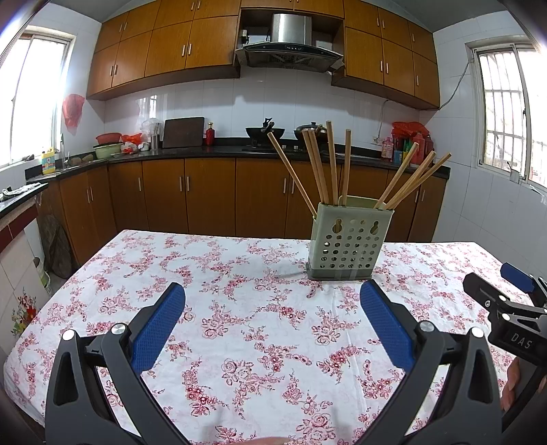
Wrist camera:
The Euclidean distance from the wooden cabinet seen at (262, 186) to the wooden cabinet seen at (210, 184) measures 14.7 inches.
